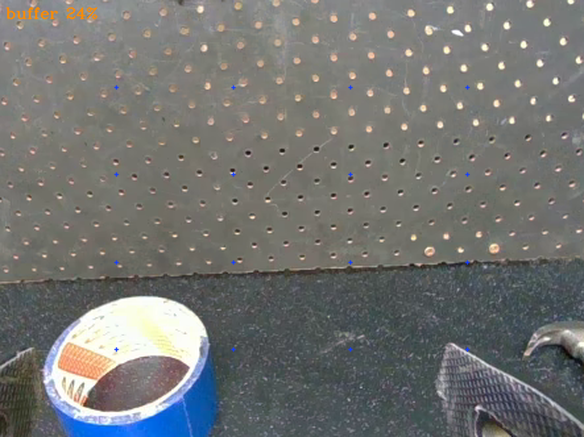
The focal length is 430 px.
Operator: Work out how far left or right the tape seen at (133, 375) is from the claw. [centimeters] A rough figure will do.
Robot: left by 8 centimeters
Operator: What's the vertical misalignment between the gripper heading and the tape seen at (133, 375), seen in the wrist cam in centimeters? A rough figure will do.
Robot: down by 16 centimeters
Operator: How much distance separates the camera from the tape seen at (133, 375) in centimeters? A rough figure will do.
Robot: around 30 centimeters
